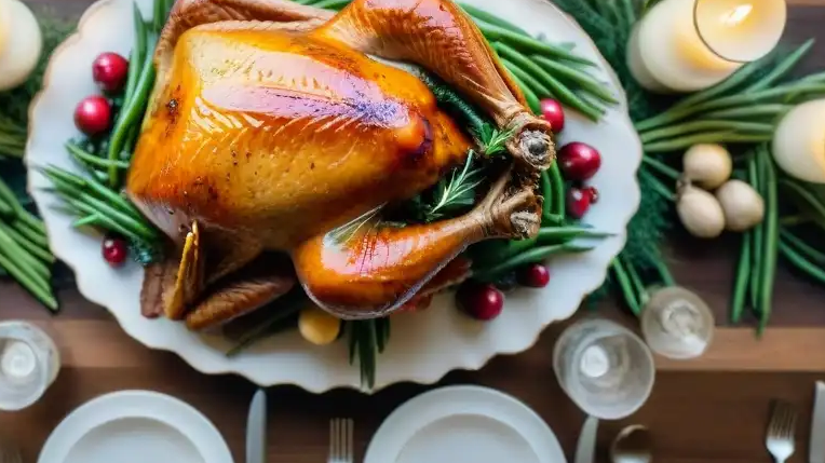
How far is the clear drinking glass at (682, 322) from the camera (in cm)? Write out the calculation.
Opposite edges: (640, 322), (714, 322)
True size ≈ 12.3 cm
Apparent size = 714 − 640 = 74 px
Focal length ≈ 880 px
Distance from the camera = focal length × true size / apparent size = 880 × 12.3 / 74 = 146.3 cm
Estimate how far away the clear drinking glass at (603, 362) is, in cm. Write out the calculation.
Opposite edges: (553, 369), (655, 369)
True size ≈ 16.9 cm
Apparent size = 655 − 553 = 102 px
Distance from the camera = focal length × true size / apparent size = 880 × 16.9 / 102 = 145.8 cm
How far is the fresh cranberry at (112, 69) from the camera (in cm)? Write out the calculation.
Opposite edges: (110, 51), (110, 93)
True size ≈ 6.5 cm
Apparent size = 93 − 51 = 42 px
Distance from the camera = focal length × true size / apparent size = 880 × 6.5 / 42 = 136.2 cm
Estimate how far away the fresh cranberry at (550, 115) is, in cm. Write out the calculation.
Opposite edges: (541, 99), (562, 129)
True size ≈ 5.9 cm
Apparent size = √((562 − 541)² + (129 − 99)²) = 37 px
Distance from the camera = focal length × true size / apparent size = 880 × 5.9 / 37 = 140.3 cm
